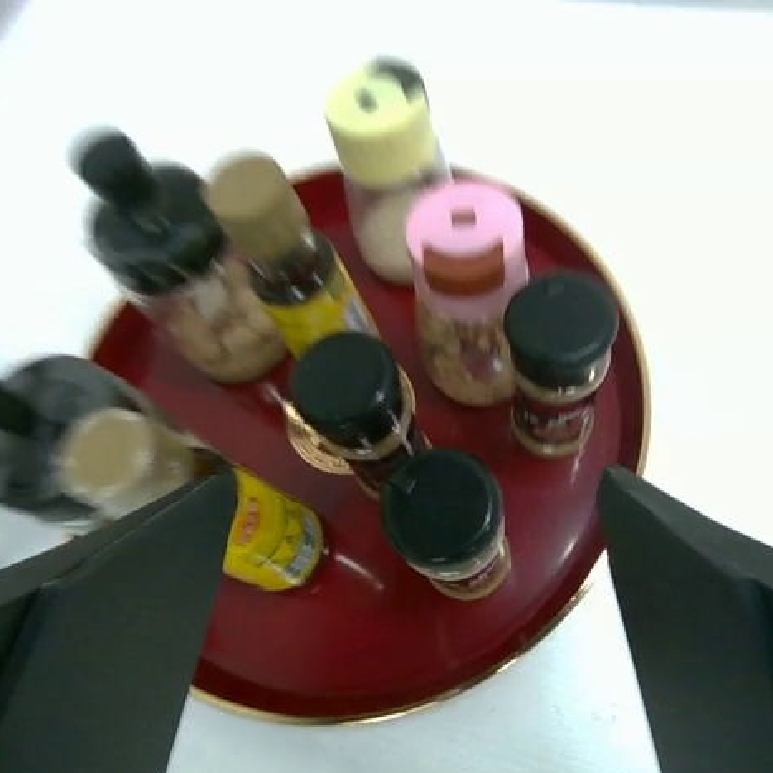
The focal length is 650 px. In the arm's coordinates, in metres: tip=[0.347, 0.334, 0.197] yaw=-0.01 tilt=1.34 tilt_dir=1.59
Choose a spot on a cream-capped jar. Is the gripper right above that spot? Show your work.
Cream-capped jar: at (379, 133)
Going straight down, the gripper lands at: (448, 548)
Gap right in the picture ≈ -0.025 m
Gap up in the picture ≈ 0.183 m
Picture right, in the arm's axes = (cos(yaw), sin(yaw)) = (cos(-0.01), sin(-0.01)) = (1.000, -0.010)
Picture up, in the arm's axes = (-sin(yaw), cos(yaw)) = (0.010, 1.000)
Move = gap right × picture right + gap up × picture up = -0.025 × (1.000, -0.010) + 0.183 × (0.010, 1.000) = (-0.023, 0.183) m
Target = tip + move = (0.347, 0.334) + (-0.023, 0.183) = (0.324, 0.517) m
Length of the move = √((-0.023)² + 0.183²) = 0.184 m
Lined up (within 0.02 m)? 0.184 ≥ 0.02, so no
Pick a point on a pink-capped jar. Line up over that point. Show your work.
Pink-capped jar: at (465, 249)
Going straight down, the gripper lands at: (448, 548)
Gap right in the picture ≈ 0.010 m
Gap up in the picture ≈ 0.114 m
Picture right, in the arm's axes = (cos(yaw), sin(yaw)) = (cos(-0.01), sin(-0.01)) = (1.000, -0.010)
Picture up, in the arm's axes = (-sin(yaw), cos(yaw)) = (0.010, 1.000)
Move = gap right × picture right + gap up × picture up = 0.010 × (1.000, -0.010) + 0.114 × (0.010, 1.000) = (0.011, 0.114) m
Target = tip + move = (0.347, 0.334) + (0.011, 0.114) = (0.358, 0.448) m
Length of the move = √(0.011² + 0.114²) = 0.115 m
Lined up to begin with (within 0.02 m)? 0.115 ≥ 0.02, so no
